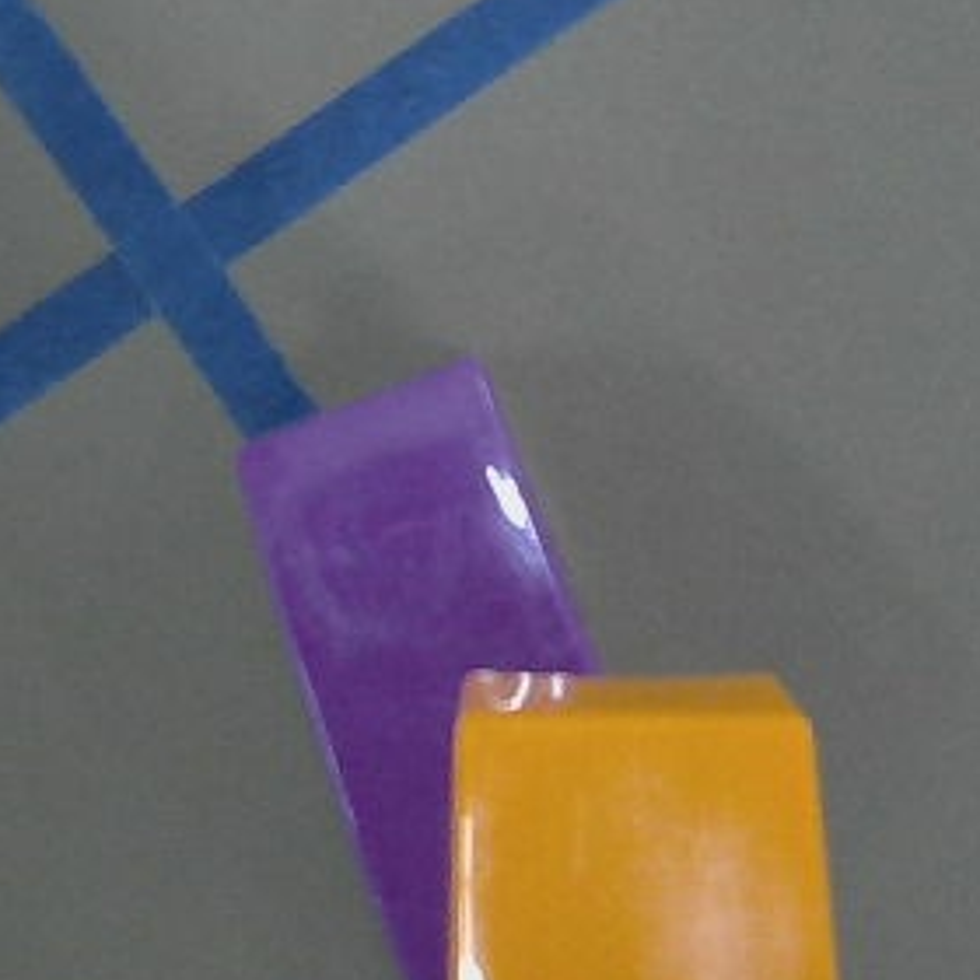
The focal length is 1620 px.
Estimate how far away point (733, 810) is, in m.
0.135
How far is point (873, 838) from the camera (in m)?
0.205
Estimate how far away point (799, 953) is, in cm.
13.1
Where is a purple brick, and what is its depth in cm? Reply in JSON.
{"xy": [407, 551], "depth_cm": 18.5}
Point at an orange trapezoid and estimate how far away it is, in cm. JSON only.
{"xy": [635, 880], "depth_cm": 13.3}
